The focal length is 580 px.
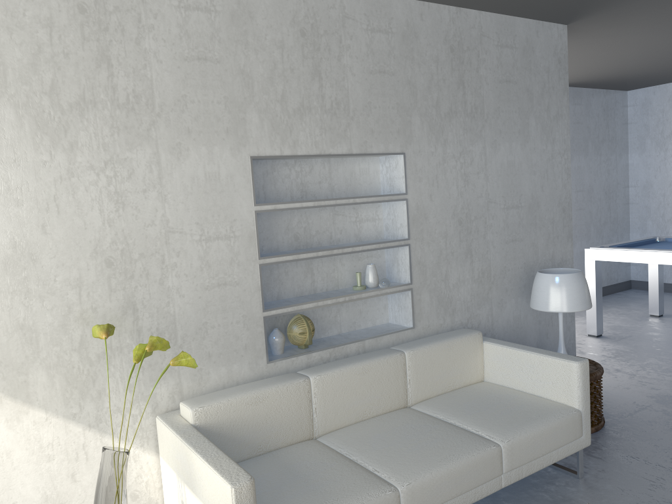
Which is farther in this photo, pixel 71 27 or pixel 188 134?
pixel 188 134

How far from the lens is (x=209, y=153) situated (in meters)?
2.58

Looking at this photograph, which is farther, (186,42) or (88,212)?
(186,42)

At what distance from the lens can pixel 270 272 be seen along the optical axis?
9.89 feet

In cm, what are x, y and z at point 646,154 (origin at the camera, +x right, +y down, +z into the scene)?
(382, -120, 715)

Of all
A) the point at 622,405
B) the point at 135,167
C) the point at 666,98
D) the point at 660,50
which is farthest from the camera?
the point at 666,98

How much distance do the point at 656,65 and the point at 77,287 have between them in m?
5.69

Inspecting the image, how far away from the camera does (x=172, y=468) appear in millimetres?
2338

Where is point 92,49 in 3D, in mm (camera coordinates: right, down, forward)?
(-960, -799, 2297)

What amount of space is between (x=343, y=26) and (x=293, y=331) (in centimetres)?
156

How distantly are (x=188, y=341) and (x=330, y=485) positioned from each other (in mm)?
877

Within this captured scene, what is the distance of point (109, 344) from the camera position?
2.38 m

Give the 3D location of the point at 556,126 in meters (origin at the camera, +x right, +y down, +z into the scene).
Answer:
(1.49, -0.85, 3.92)

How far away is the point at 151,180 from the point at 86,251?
1.27ft

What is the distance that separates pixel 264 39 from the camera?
270 centimetres

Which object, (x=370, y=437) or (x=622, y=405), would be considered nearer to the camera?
(x=370, y=437)

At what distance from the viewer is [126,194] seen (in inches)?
94.2

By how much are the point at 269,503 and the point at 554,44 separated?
3.35 metres

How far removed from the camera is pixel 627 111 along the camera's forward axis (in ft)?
23.8

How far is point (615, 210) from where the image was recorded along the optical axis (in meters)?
7.23

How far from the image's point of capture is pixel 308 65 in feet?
9.32

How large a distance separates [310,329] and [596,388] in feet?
5.71

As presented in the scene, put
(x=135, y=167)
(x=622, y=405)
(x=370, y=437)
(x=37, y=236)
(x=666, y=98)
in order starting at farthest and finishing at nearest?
(x=666, y=98) → (x=622, y=405) → (x=370, y=437) → (x=135, y=167) → (x=37, y=236)
